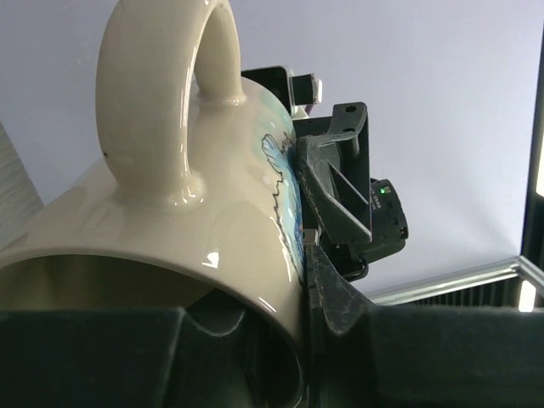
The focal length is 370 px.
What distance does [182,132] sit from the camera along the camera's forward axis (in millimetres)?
86

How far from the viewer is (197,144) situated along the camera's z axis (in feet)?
0.391

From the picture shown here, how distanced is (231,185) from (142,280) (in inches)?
2.37

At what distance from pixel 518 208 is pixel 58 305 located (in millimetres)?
904

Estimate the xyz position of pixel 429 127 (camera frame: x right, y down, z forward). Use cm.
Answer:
(30.2, -14.7, 68.6)

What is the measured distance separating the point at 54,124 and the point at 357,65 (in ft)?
1.677

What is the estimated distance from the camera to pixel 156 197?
0.092 m

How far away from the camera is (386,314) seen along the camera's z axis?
3.4cm

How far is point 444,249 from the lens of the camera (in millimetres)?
806

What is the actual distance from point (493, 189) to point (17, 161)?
35.06 inches

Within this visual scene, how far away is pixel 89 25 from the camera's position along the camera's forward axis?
22.32 inches

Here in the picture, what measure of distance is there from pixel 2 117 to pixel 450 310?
2.341ft

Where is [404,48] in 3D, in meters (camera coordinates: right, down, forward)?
(0.230, -0.271, 0.625)

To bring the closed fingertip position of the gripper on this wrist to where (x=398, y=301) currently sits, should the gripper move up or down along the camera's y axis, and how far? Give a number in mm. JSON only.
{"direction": "down", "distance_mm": 203}

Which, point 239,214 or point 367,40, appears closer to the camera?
point 239,214

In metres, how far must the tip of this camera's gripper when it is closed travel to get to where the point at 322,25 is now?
0.554

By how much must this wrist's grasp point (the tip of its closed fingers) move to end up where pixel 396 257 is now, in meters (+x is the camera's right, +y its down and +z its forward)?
(0.271, 0.099, 0.650)

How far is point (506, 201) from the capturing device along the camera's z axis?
77.1 cm

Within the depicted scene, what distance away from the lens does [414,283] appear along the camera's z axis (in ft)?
2.737

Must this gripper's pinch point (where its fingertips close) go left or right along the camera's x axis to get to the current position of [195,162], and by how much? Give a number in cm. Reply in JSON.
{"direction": "left", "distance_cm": 2.8}

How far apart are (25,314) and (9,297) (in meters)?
0.088

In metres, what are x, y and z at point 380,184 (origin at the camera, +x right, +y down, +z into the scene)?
(0.096, -0.018, 0.321)

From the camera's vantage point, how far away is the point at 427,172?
0.725 m

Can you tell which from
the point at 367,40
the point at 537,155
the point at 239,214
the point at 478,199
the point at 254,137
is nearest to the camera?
the point at 239,214

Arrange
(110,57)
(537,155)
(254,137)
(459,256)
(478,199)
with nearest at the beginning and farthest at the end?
(110,57)
(254,137)
(478,199)
(459,256)
(537,155)

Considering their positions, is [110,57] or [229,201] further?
[229,201]

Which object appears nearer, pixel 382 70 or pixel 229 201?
pixel 229 201
